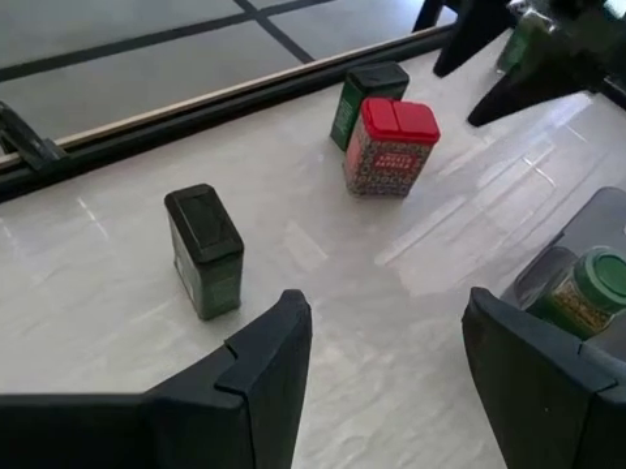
The photo places pixel <232, 202> at a depth of 37.7 centimeters.
Measured from the camera, pixel <208, 308> is 29.3 centimeters away.
In the real scene, pixel <625, 377> and pixel <515, 447> are separated by 2.7 centimeters, point to point.
